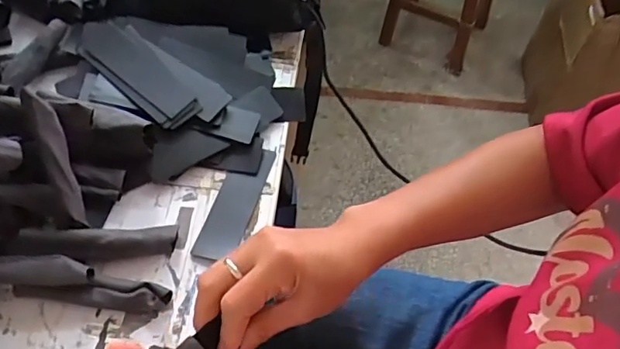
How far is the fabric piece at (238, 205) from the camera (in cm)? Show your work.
Endpoints: (263, 150), (212, 260)
Physical size ≈ 13.4 cm
Size in the image = √((263 - 212)² + (260 - 150)²) = 121 px
Focal length ≈ 530 px
Depth = focal length × physical size / size in the image = 530 × 13.4 / 121 = 58.7 cm
